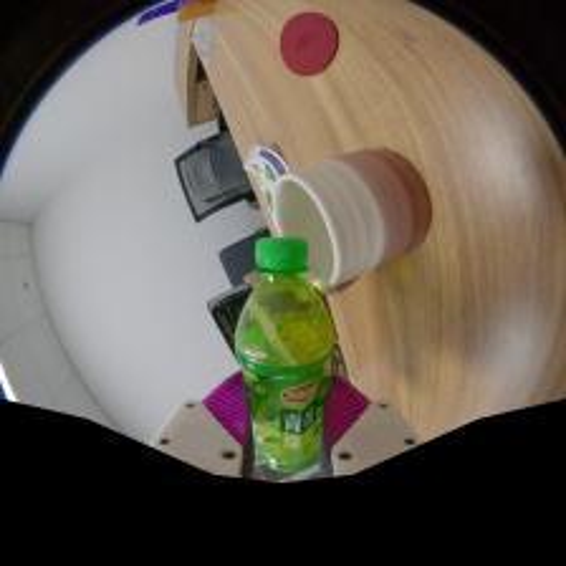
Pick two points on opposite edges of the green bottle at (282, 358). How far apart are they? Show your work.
Physical size ≈ 4.4 cm
Edges: (238, 358), (329, 358)
Apparent size = 329 - 238 = 91 px
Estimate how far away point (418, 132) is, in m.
0.091
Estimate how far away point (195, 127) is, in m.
1.206
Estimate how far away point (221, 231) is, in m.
1.426
